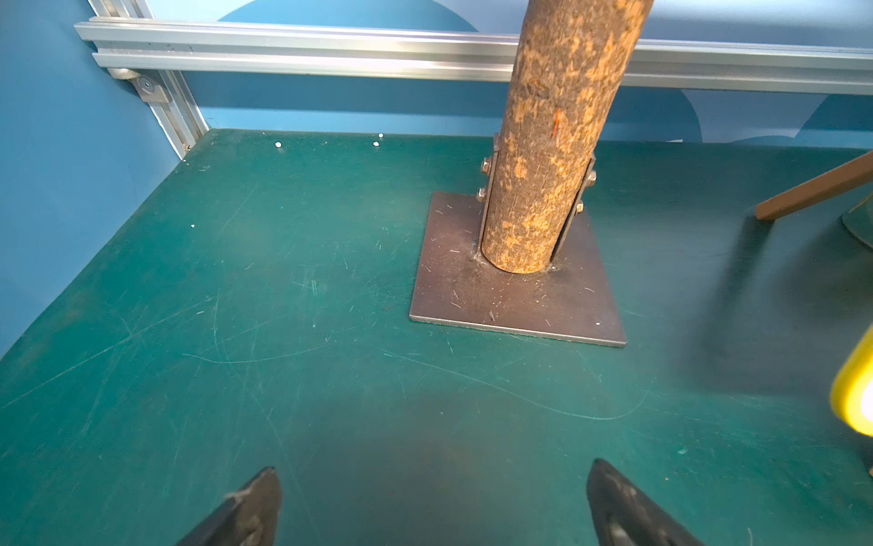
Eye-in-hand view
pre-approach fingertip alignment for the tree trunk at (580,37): 2.4 inches to the right, 4.7 inches up
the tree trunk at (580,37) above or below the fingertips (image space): above
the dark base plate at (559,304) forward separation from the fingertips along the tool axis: 4.8 inches
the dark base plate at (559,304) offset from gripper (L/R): 3.5 inches to the right
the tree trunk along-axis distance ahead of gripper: 3.6 inches
